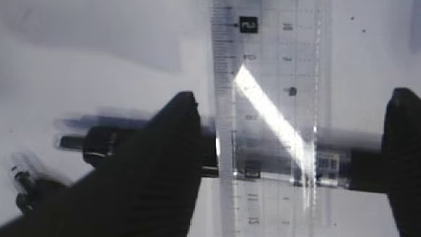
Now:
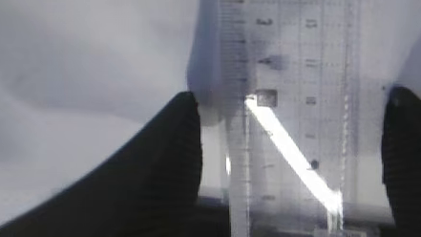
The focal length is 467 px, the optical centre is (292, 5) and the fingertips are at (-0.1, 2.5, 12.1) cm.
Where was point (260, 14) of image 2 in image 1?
out of view
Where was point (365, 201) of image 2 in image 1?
[338, 125]
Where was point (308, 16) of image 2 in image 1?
out of view
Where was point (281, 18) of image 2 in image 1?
out of view
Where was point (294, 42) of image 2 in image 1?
out of view
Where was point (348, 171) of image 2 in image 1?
[323, 96]
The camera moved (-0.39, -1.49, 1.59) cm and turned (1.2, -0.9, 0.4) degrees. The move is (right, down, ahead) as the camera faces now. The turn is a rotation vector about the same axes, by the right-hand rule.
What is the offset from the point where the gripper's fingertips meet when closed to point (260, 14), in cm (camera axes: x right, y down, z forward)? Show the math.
Match in image 1: out of view, so can't triangulate
Depth ≈ 10.9 cm
Right of the camera = (x - centre x) × depth / focal length = (260 - 292) × 10.9 / 467 = -0.7 cm
Down from the camera = (y - centre y) × depth / focal length = (14 - 5) × 10.9 / 467 = 0.2 cm
Offset = (right, down, depth) - fingertips = (-0.7, 0.2, 10.9) - (-0.1, 2.5, 12.1) = (-0.6, -2.3, -1.2) cm
Is that point where the fingertips would close? no
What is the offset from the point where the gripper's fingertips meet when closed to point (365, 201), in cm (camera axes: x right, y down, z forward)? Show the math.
Match in image 1: (338, 125)
Lens distortion: small
With the camera's turn undone = (338, 125) rotated by (-1.2, 0.9, -0.4) degrees = (347, 135)
Shift in y = 135 - 201 = -66 px
Pixels from centre = 135 - 5 = 130 px
Depth = (focal length × move down - pixels from centre × move ahead) / shift = (467 × (-1.49) - 130 × 1.59) / (-66) = (-695.83 - 206.7) / (-66) = -902.53 / (-66) = 13.7 cm
Right of the camera = (x - centre x) × depth / focal length = (365 - 292) × 13.7 / 467 = 2.1 cm
Down from the camera = (y - centre y) × depth / focal length = (201 - 5) × 13.7 / 467 = 5.7 cm
Offset = (right, down, depth) - fingertips = (2.1, 5.7, 13.7) - (-0.1, 2.5, 12.1) = (2.2, 3.2, 1.6) cm
Is that point where the fingertips would close? no
